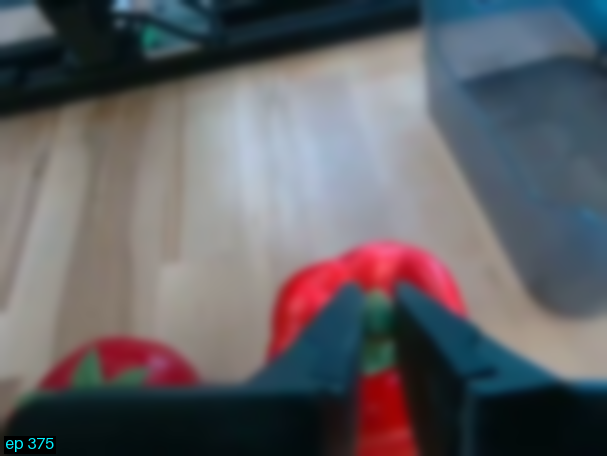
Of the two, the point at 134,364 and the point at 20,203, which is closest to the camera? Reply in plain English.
The point at 134,364, it seems.
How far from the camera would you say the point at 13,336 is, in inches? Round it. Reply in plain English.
Somewhere near 9 inches.
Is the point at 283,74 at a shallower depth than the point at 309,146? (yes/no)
no
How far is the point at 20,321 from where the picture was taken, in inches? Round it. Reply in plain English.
9 inches.
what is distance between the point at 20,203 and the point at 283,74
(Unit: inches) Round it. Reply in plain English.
About 8 inches, straight-line.
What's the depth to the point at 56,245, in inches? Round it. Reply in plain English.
I'd say 10 inches.
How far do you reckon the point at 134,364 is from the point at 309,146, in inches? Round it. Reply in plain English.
That's roughly 7 inches.
